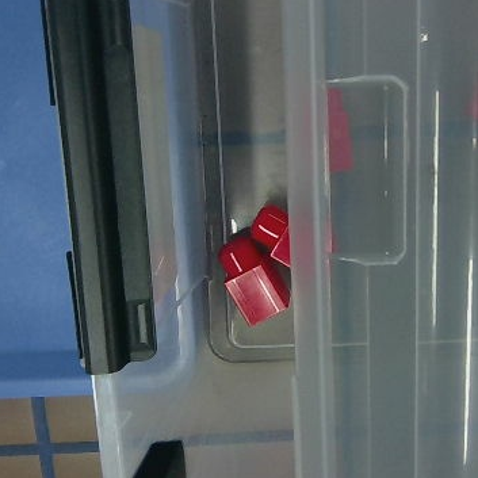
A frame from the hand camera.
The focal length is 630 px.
- Which way, and how far, should the hand shift sideways to be centered on the red block @ (259,291)?
a) left by 2.3 inches
b) right by 2.3 inches
- a
